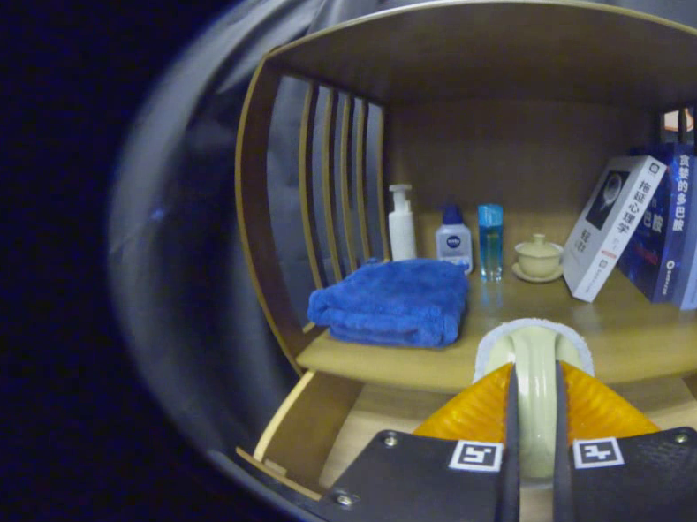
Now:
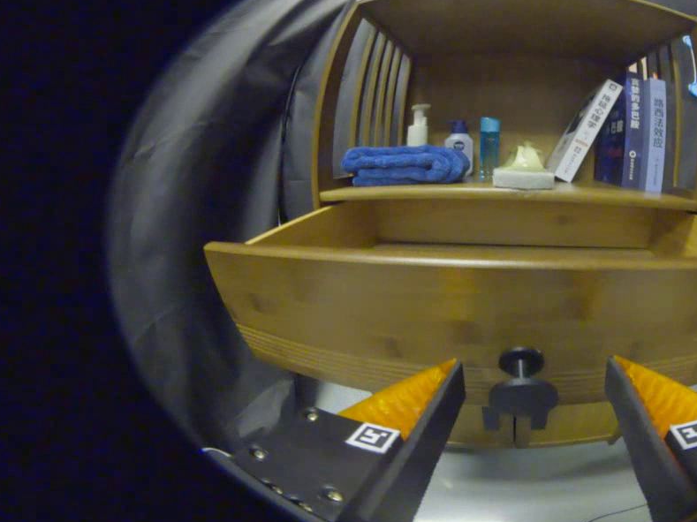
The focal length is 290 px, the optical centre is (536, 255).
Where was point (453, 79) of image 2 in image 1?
[439, 136]
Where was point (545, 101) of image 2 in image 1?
[558, 164]
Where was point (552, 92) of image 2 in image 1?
[567, 152]
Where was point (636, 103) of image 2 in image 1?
[683, 194]
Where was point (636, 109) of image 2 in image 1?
[682, 202]
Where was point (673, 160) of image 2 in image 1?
out of view
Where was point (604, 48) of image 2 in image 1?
[636, 91]
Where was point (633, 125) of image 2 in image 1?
[676, 227]
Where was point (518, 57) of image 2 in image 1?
[523, 103]
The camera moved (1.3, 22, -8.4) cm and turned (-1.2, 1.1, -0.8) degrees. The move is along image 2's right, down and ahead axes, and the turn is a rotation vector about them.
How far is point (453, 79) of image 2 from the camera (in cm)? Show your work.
In image 1: (439, 136)
Lens distortion: too large to triangulate
Estimated depth ≈ 55.2 cm
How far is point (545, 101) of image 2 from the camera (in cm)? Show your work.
In image 1: (558, 164)
Lens distortion: too large to triangulate
Estimated depth ≈ 59.9 cm
